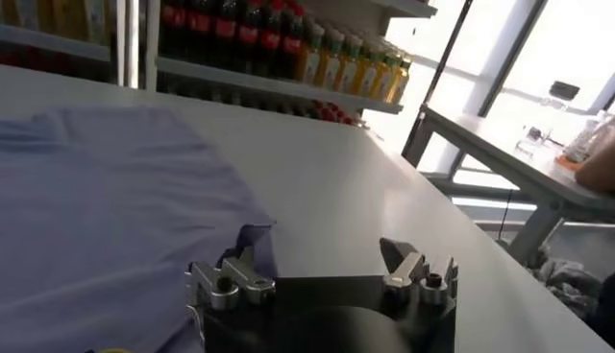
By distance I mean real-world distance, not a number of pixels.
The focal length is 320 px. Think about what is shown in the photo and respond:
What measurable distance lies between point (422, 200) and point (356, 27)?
1.218 m

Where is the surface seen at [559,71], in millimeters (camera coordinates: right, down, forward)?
(1787, -765, 2238)

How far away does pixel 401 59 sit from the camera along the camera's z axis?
3.789ft

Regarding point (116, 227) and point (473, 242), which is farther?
point (473, 242)

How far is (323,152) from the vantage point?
466mm

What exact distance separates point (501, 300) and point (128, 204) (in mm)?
332

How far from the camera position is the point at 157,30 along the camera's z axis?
2.843 feet

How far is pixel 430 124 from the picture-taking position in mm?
1056

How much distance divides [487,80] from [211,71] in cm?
191.0

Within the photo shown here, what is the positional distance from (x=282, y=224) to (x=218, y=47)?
853 millimetres

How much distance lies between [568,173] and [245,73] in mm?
948

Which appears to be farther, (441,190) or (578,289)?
(441,190)

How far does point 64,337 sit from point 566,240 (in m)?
2.780

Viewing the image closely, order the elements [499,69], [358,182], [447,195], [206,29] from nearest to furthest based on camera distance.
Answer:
[358,182], [206,29], [499,69], [447,195]

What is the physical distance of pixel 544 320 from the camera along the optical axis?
0.897 ft

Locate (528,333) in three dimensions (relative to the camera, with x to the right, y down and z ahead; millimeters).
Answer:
(178, 127, 255)

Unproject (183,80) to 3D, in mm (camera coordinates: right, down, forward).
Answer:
(-486, -372, 1190)

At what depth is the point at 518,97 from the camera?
2257mm

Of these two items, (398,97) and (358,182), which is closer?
(358,182)

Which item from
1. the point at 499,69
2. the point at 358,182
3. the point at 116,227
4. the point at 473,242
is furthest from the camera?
the point at 499,69

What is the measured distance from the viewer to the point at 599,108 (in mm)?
2523

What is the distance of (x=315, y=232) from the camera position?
294mm

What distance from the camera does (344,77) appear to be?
3.664ft
